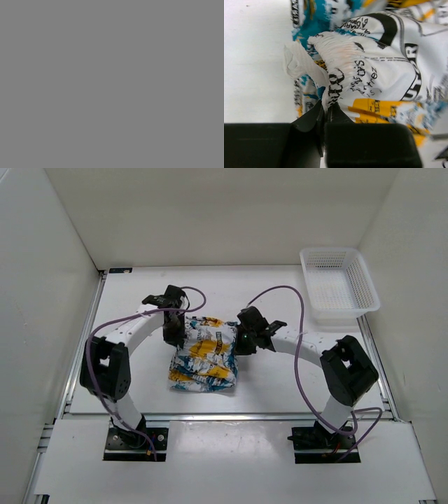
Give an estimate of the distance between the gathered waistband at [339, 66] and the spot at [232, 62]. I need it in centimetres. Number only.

16.1

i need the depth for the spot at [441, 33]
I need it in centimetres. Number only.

12.5

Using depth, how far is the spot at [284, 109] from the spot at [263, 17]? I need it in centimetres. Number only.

15.4

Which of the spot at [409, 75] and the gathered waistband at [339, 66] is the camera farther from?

spot at [409, 75]

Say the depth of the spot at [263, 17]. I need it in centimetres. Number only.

15.1

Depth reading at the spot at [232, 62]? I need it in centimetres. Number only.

18.0

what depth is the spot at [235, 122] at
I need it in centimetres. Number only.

25.3

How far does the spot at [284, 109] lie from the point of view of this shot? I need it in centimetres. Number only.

24.5

